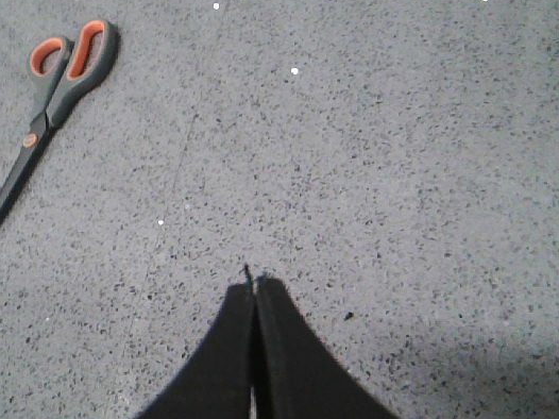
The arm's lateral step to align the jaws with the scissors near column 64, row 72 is 14 centimeters to the left.
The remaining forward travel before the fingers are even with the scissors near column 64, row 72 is 30 centimeters.
